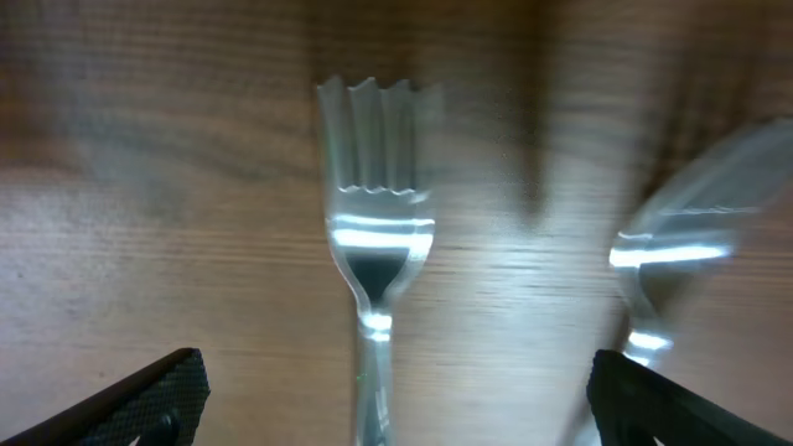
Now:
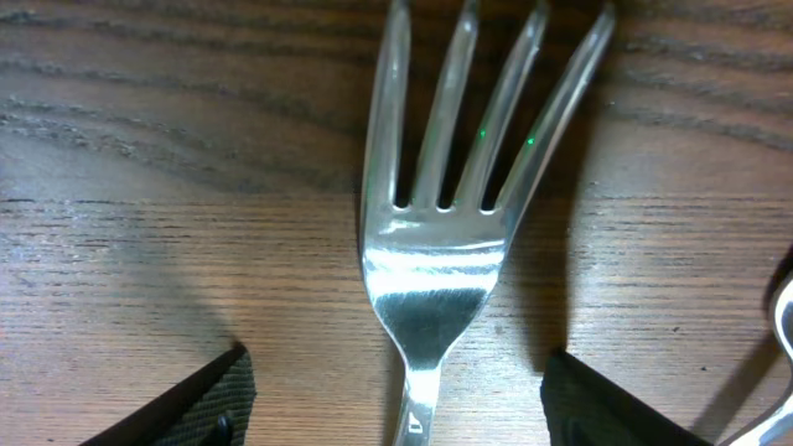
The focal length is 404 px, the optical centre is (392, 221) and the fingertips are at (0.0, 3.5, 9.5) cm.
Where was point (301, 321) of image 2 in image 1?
[292, 276]
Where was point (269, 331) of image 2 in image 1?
[268, 284]
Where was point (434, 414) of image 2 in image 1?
[391, 356]
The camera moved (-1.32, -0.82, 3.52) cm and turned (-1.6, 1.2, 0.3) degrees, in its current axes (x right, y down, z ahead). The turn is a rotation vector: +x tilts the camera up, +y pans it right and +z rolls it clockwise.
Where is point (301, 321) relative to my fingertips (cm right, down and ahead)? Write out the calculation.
In image 1: (292, 276)
Lens distortion: small
Without the rotation = (292, 276) rotated by (1.6, -1.2, -0.3) degrees = (284, 265)
Disparity in y = 265 - 321 = -56 px
Pixels from centre = 265 - 221 = 44 px
Depth = (focal length * move down - pixels from centre * move ahead) / disparity = (404 * (-0.82) - 44 * 3.52) / (-56) = (-331.28 - 154.88) / (-56) = -486.16 / (-56) = 8.7 cm
Right of the camera = (x - centre x) * depth / focal length = (301 - 392) * 8.7 / 404 = -2.0 cm
Down from the camera = (y - centre y) * depth / focal length = (321 - 221) * 8.7 / 404 = 2.2 cm
Offset = (right, down, depth) - fingertips = (-2.0, 2.2, 8.7) - (0.0, 3.5, 9.5) = (-2.0, -1.3, -0.8) cm
Would the fingertips close on that exact spot? maybe
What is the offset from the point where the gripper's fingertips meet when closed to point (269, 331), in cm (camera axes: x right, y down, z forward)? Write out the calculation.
In image 1: (268, 284)
Lens distortion: small
Without the rotation = (268, 284) rotated by (1.6, -1.2, -0.3) degrees = (259, 274)
Disparity in y = 274 - 331 = -57 px
Pixels from centre = 274 - 221 = 53 px
Depth = (focal length * move down - pixels from centre * move ahead) / disparity = (404 * (-0.82) - 53 * 3.52) / (-57) = (-331.28 - 186.56) / (-57) = -517.84 / (-57) = 9.1 cm
Right of the camera = (x - centre x) * depth / focal length = (269 - 392) * 9.1 / 404 = -2.8 cm
Down from the camera = (y - centre y) * depth / focal length = (331 - 221) * 9.1 / 404 = 2.5 cm
Offset = (right, down, depth) - fingertips = (-2.8, 2.5, 9.1) - (0.0, 3.5, 9.5) = (-2.8, -1.0, -0.4) cm
Would the fingertips close on that exact spot? maybe
